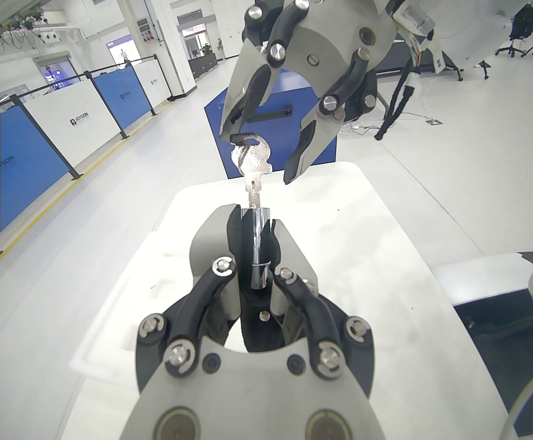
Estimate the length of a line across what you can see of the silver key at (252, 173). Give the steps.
Real size: about 4.4 cm
Edge pixels: (249, 133), (255, 207)
Size in pixels = sqrt((255 - 249)^2 + (207 - 133)^2) = 74 px
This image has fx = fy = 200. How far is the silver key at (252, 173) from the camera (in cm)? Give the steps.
Depth = focal length * real size / size in pixels = 200 * 4.4 / 74 = 11.9 cm
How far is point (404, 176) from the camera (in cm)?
142.6
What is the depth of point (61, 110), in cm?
255.4
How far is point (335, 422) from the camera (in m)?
0.047
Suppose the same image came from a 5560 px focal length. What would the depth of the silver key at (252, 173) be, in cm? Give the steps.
Depth = focal length * real size / size in pixels = 5560 * 4.4 / 74 = 330.6 cm
